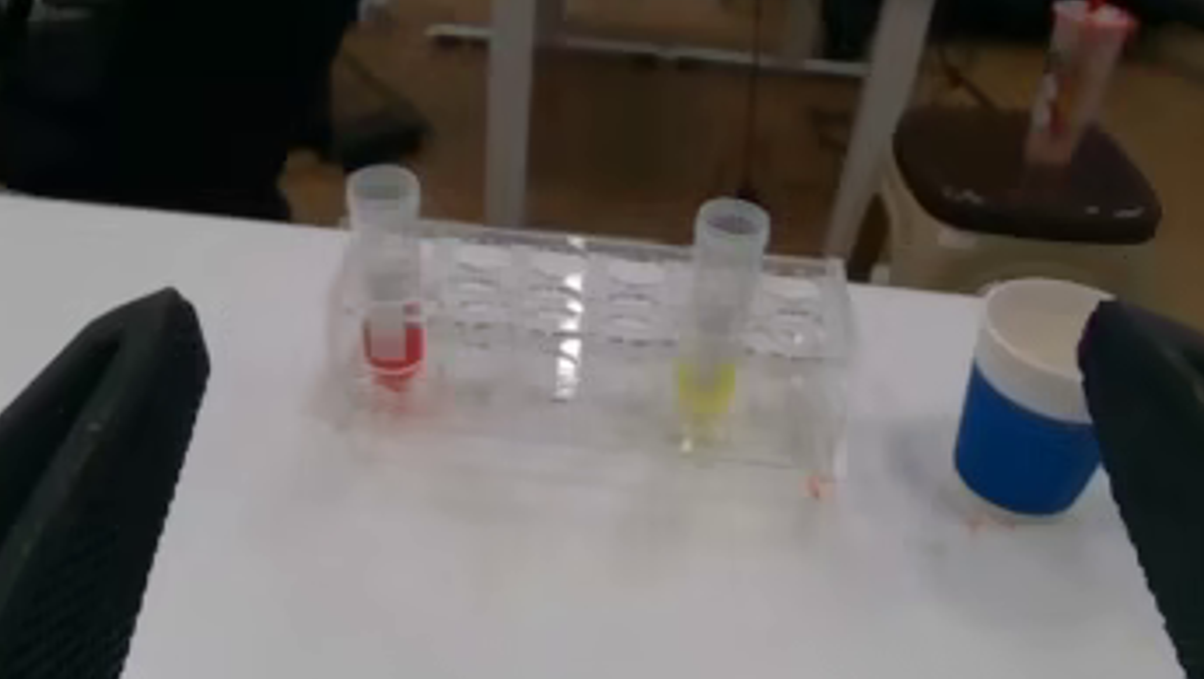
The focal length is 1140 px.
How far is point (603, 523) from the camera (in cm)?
50.3
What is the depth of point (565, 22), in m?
2.86
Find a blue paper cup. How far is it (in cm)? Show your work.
Pixel: (1030, 435)
Edges: (1024, 512), (1034, 281)
Size in the image = sqrt((1034 - 1024)^2 + (512 - 281)^2) = 231 px
Physical size ≈ 10.4 cm
Depth = focal length * physical size / size in the image = 1140 * 10.4 / 231 = 51.3 cm
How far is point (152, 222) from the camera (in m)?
0.68
